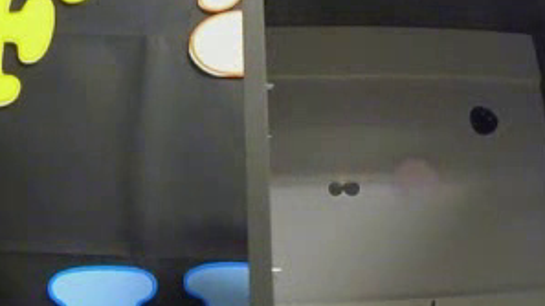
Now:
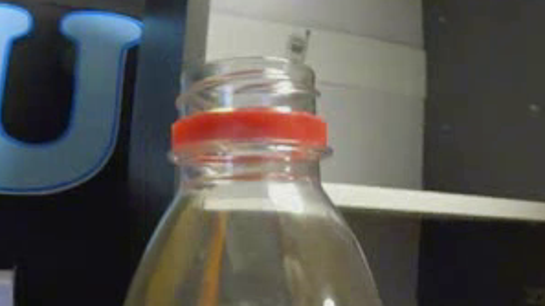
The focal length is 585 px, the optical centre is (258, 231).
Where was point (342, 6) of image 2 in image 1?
[469, 252]
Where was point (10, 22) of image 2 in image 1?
[134, 286]
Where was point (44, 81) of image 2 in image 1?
out of view
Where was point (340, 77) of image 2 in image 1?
out of view
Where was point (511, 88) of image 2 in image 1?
out of view
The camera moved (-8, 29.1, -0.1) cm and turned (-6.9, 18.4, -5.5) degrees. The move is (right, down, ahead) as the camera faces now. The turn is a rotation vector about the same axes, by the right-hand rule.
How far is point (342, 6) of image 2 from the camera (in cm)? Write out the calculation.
Match in image 1: (469, 252)
Lens distortion: too large to triangulate
Depth ≈ 70.5 cm
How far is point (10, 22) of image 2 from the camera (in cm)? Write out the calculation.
Match in image 1: (134, 286)
Lens distortion: too large to triangulate
Depth ≈ 71.5 cm
